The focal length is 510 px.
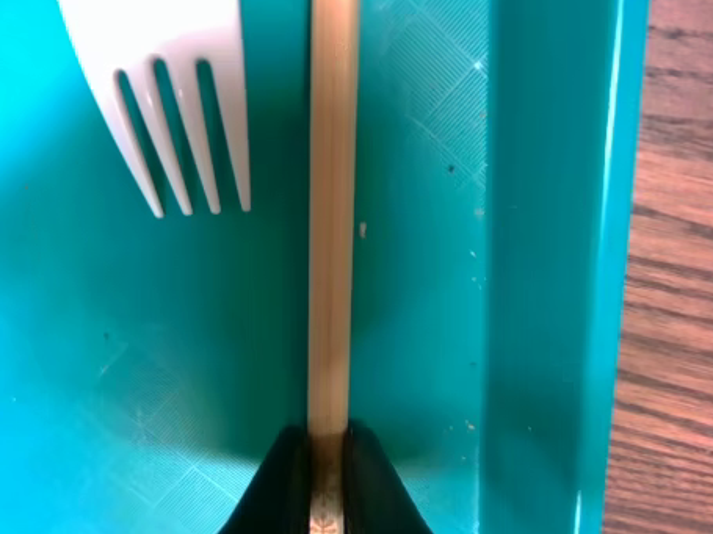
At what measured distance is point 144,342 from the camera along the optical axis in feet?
0.301

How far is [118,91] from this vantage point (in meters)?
0.080

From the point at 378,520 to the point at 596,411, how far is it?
0.133 ft

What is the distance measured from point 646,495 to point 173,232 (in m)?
0.106

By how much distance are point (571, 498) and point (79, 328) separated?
0.090 metres

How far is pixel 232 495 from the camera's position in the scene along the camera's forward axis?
99 mm

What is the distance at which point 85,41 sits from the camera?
79 mm

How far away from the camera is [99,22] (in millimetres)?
78

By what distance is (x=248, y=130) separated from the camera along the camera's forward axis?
8.3cm

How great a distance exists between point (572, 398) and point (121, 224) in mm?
80

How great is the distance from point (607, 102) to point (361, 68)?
0.036 metres

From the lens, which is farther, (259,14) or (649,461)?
(649,461)

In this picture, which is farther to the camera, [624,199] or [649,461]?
[649,461]

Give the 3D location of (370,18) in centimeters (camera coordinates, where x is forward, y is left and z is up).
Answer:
(8.0, -0.2, 3.9)

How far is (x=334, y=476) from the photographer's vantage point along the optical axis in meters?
0.087

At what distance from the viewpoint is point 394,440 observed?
97mm

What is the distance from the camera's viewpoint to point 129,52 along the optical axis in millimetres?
79

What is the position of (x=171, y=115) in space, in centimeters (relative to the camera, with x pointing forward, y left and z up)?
(8.2, 3.0, 2.5)

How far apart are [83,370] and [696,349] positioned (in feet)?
0.378

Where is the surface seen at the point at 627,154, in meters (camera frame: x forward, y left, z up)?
(0.072, -0.037, 0.015)

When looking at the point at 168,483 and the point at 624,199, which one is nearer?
the point at 624,199
